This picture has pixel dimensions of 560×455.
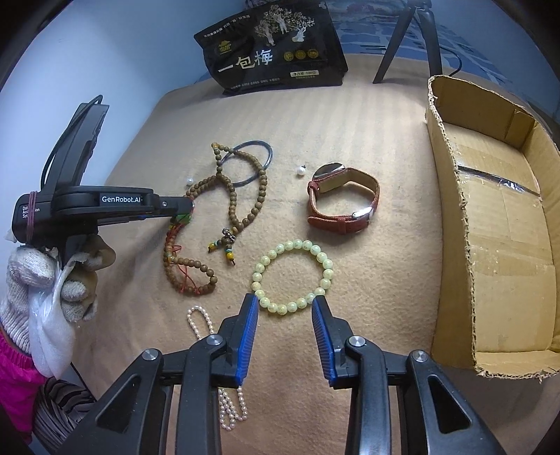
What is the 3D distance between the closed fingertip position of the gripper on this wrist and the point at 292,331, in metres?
0.035

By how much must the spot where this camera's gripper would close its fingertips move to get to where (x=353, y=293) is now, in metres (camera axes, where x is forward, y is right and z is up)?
(0.016, 0.050, 0.001)

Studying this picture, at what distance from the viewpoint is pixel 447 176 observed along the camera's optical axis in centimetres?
11.1

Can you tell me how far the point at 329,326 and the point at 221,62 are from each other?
1.408ft

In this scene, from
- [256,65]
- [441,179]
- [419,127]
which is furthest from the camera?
[256,65]

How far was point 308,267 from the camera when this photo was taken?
6.45 inches

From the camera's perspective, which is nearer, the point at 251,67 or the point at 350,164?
the point at 350,164

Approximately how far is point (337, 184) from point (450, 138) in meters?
0.148

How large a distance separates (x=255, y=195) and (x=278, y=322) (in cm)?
12.3

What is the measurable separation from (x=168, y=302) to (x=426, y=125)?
13.77 inches

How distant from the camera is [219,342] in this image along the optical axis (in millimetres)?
75

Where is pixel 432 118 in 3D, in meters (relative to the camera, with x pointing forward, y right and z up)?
(0.122, 0.124, 0.102)

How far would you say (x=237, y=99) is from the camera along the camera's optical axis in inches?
12.57

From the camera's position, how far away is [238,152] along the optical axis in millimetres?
241

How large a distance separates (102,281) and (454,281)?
41.7 cm

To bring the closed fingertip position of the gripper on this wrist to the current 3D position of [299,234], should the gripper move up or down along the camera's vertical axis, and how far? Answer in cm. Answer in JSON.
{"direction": "up", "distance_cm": 4.4}

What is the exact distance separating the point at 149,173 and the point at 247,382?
350 millimetres

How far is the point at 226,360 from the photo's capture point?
0.069 metres

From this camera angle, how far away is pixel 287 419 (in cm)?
12.1

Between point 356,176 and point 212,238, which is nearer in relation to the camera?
point 356,176

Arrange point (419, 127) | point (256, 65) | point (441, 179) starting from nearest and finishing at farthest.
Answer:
point (441, 179) → point (419, 127) → point (256, 65)

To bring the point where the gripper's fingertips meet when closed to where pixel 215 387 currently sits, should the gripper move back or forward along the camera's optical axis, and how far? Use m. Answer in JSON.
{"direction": "back", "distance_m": 0.072}

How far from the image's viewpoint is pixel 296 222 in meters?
0.183

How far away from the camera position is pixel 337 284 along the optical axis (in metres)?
0.152

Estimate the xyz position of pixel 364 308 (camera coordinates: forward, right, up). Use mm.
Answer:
(139, 58, -46)

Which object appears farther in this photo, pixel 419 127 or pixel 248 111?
pixel 248 111

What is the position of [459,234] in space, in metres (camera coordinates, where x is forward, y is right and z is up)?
(0.088, 0.097, 0.005)
